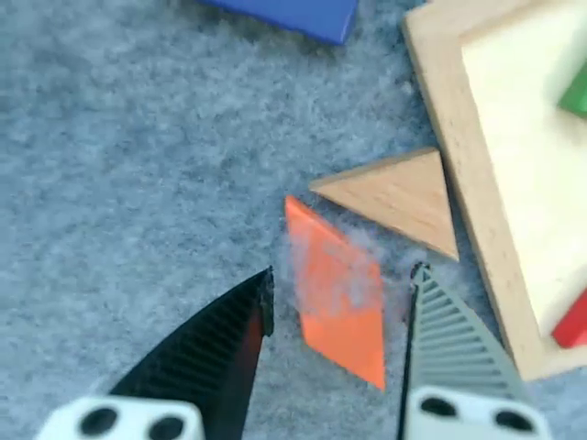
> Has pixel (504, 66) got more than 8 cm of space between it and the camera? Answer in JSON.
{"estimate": true}
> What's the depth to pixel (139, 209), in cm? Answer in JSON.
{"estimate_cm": 11.9}
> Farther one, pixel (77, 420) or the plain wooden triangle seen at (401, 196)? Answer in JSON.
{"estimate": "plain wooden triangle seen at (401, 196)"}
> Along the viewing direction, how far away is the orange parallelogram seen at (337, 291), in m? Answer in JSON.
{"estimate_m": 0.116}
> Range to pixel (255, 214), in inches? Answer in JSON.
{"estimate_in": 4.7}
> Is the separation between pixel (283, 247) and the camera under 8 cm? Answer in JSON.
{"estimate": false}
